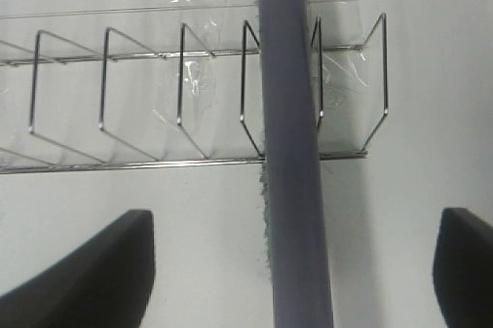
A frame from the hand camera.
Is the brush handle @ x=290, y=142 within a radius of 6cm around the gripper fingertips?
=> no
